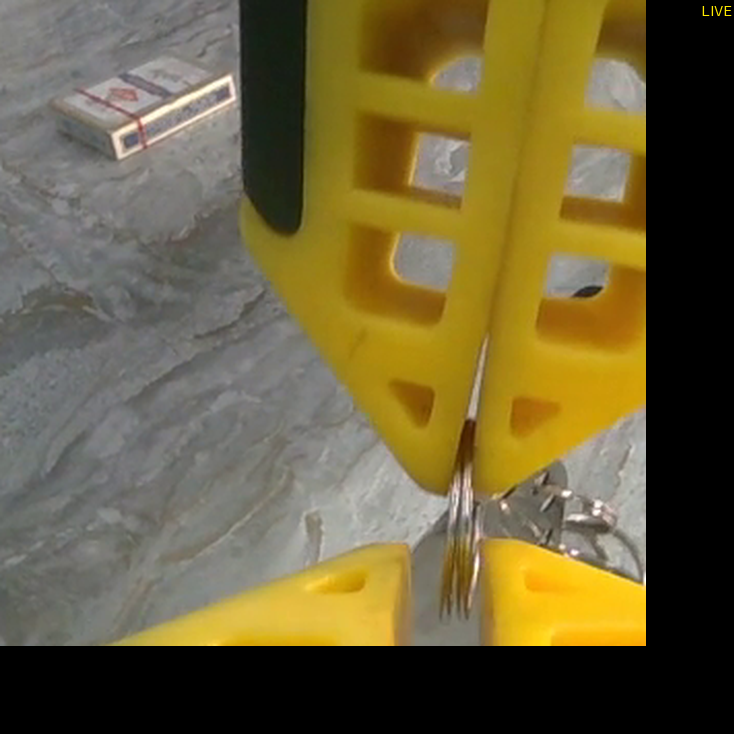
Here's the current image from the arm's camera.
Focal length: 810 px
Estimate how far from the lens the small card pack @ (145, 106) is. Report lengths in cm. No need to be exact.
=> around 46 cm
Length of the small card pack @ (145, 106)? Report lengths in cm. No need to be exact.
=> around 10 cm
